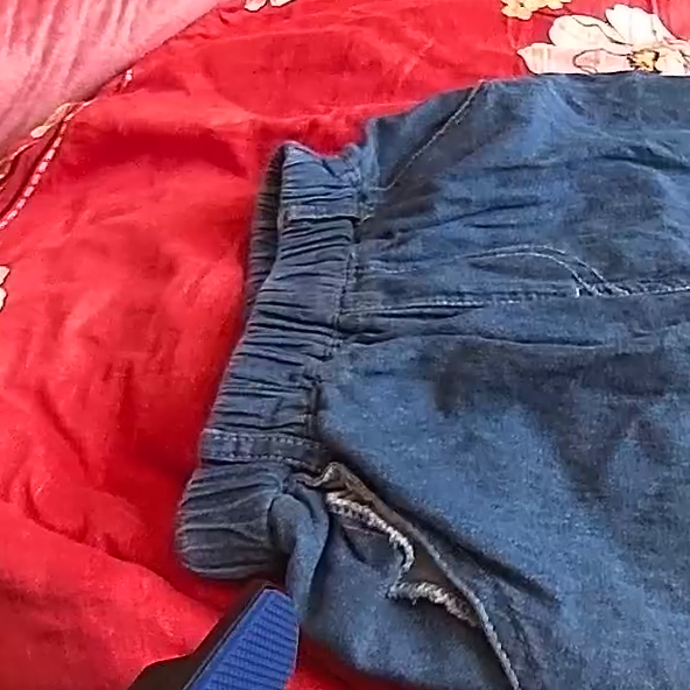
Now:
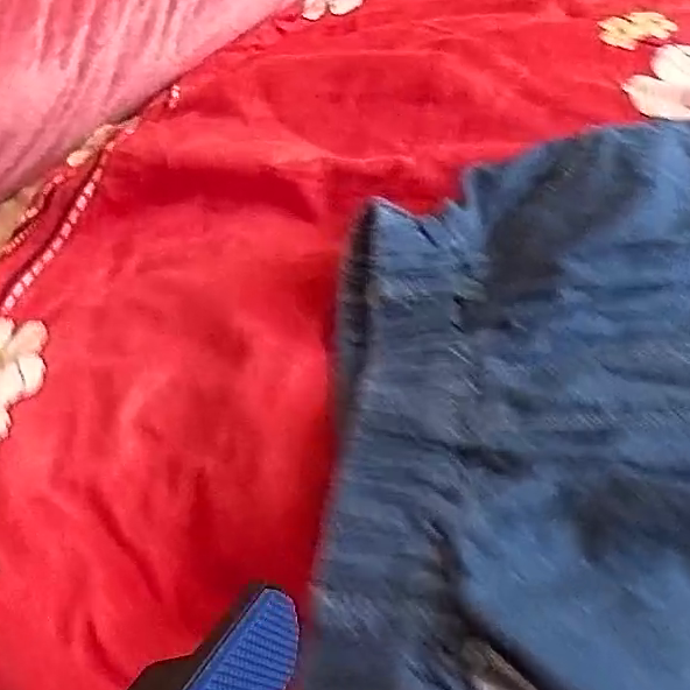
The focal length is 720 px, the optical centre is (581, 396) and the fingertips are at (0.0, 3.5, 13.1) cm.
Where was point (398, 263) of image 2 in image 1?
[303, 192]
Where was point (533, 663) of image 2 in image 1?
[378, 479]
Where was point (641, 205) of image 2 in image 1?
[514, 138]
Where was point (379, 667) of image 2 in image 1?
[250, 484]
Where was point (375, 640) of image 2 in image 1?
[250, 464]
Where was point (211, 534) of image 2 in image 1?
[135, 413]
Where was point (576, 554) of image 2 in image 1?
[429, 404]
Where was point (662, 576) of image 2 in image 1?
[504, 422]
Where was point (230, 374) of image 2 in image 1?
[159, 289]
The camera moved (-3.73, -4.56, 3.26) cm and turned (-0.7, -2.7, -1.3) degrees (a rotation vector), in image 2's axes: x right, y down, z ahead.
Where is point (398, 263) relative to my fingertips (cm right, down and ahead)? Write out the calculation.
Same point in image 1: (303, 192)
Lens distortion: too large to triangulate
Depth: about 26.4 cm
Right of the camera: about -7.0 cm
Down from the camera: about -5.0 cm
From the fingertips = (right, down, depth) - fingertips = (-7.0, -5.0, 26.4) - (0.0, 3.5, 13.1) = (-7.0, -8.5, 13.3) cm
Would closing now pinch that exact spot? no
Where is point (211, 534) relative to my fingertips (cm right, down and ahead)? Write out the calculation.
Same point in image 1: (135, 413)
Lens distortion: too large to triangulate
Depth: about 21.0 cm
Right of the camera: about -12.1 cm
Down from the camera: about 4.5 cm
From the fingertips = (right, down, depth) - fingertips = (-12.1, 4.5, 21.0) - (0.0, 3.5, 13.1) = (-12.1, 1.0, 7.9) cm
Would closing now pinch that exact spot? no
